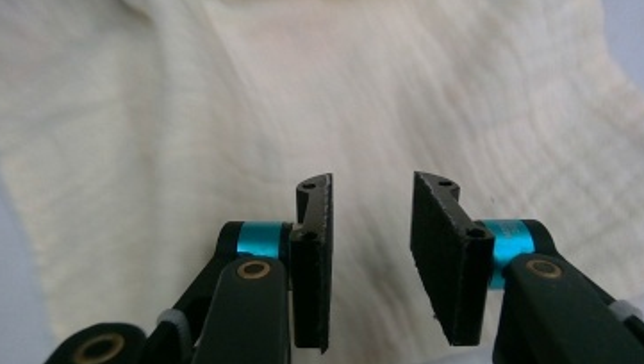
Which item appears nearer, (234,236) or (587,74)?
(234,236)

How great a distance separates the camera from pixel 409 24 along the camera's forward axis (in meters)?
0.162

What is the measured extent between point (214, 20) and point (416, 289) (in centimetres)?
14.4

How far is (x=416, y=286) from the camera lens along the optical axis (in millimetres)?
116

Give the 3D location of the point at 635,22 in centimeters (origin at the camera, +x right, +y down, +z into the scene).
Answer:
(12.2, -6.2, 14.8)

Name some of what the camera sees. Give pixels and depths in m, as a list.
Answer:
- flat cloth (225, 113): 0.154 m

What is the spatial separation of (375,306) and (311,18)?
123 millimetres

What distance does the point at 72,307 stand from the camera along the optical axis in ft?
0.422

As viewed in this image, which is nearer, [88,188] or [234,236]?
[234,236]

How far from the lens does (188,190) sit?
0.464 ft

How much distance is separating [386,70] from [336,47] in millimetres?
24

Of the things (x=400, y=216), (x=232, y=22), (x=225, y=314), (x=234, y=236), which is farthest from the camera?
(x=232, y=22)

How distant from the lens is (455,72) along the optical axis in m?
0.148

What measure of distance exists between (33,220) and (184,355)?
0.120 metres

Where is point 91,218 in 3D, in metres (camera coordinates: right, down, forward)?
(-0.083, 0.013, 0.142)

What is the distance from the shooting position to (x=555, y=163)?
0.127 meters

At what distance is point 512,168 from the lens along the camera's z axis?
0.421 feet

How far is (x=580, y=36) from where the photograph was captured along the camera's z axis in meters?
0.148
